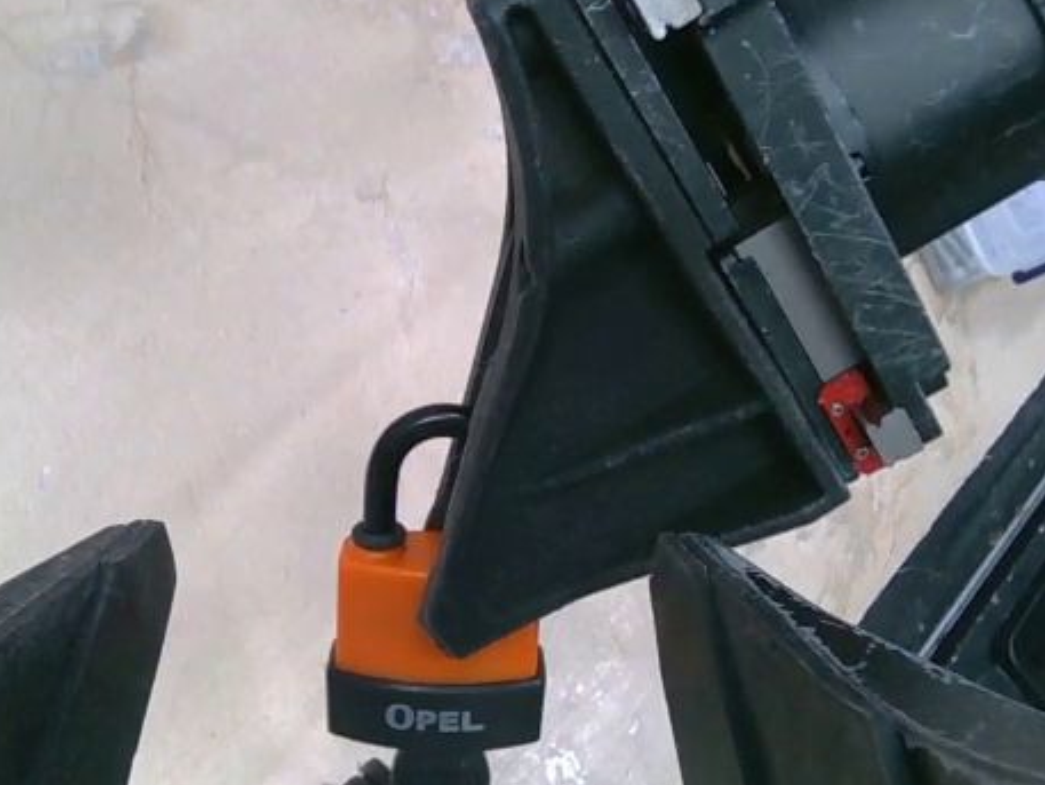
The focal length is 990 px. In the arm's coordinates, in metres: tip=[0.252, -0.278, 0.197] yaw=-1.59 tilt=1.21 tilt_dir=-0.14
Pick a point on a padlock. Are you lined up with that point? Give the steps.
Padlock: pixel (383, 598)
Going straight down, the gripper lands at: (334, 599)
Offset right in the image ≈ 0.009 m
Offset up in the image ≈ 0.000 m
Image right, in the arm's axes = (cos(yaw), sin(yaw)) = (cos(-1.59), sin(-1.59)) = (-0.019, -1.000)
Image up, in the arm's axes = (-sin(yaw), cos(yaw)) = (1.000, -0.019)
Move = offset right * image right + offset up * image up = 0.009 * (-0.019, -1.000) + 0.000 * (1.000, -0.019) = (0.000, -0.009) m
Goal = tip + move = (0.252, -0.278) + (0.000, -0.009) = (0.252, -0.287) m
Distance to move = sqrt(0.000^2 + (-0.009)^2) = 0.009 m
Lined up (within 0.02 m)? 0.009 < 0.02, so yes
